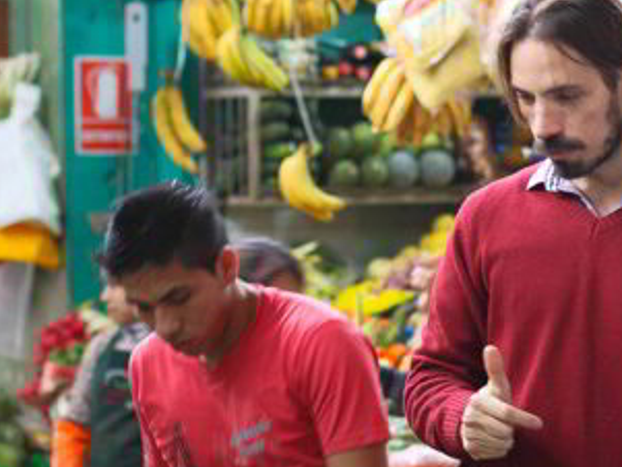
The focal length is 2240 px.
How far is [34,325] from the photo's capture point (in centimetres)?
875

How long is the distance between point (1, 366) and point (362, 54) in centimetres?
193

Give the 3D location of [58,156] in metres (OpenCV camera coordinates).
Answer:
(-0.95, -0.29, 8.52)

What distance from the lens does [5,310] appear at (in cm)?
883

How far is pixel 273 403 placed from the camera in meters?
3.61

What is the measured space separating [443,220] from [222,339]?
13.5ft

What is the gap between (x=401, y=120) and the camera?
261 inches

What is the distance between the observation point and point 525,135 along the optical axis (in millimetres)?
3655

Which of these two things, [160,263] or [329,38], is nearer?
[160,263]

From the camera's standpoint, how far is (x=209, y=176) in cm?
852

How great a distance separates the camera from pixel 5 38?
29.3ft

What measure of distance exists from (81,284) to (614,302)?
18.3 ft

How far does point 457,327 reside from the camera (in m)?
3.30

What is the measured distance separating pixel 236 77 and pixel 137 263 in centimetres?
402

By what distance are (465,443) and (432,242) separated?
4.81 m

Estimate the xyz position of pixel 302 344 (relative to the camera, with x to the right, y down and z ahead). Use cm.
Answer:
(-1, 18, 360)

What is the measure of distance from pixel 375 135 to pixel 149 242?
516 centimetres

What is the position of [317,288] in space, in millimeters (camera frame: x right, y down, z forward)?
(22, 189, 7734)

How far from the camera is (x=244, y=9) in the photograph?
752 cm
